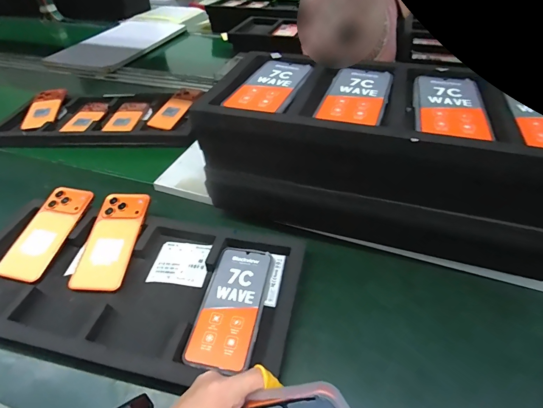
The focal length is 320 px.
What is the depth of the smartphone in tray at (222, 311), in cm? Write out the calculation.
Edge pixels: (246, 249), (214, 370)
Actual size across the view ≈ 16.2 cm
Apparent size = √((246 − 214)² + (370 − 249)²) = 125 px
Depth = focal length × actual size ÷ apparent size = 320 × 16.2 ÷ 125 = 41.5 cm
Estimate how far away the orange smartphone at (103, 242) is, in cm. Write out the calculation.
Edge pixels: (133, 193), (91, 291)
Actual size across the view ≈ 16.3 cm
Apparent size = √((133 − 91)² + (291 − 193)²) = 107 px
Depth = focal length × actual size ÷ apparent size = 320 × 16.3 ÷ 107 = 48.7 cm
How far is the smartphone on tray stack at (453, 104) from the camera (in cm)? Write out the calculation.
Edge pixels: (414, 108), (484, 108)
Actual size across the view ≈ 8.9 cm
Apparent size = 484 − 414 = 70 px
Depth = focal length × actual size ÷ apparent size = 320 × 8.9 ÷ 70 = 40.7 cm
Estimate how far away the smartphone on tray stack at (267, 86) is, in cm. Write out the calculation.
Edge pixels: (221, 104), (311, 67)
Actual size across the view ≈ 14.1 cm
Apparent size = √((311 − 221)² + (104 − 67)²) = 97 px
Depth = focal length × actual size ÷ apparent size = 320 × 14.1 ÷ 97 = 46.5 cm
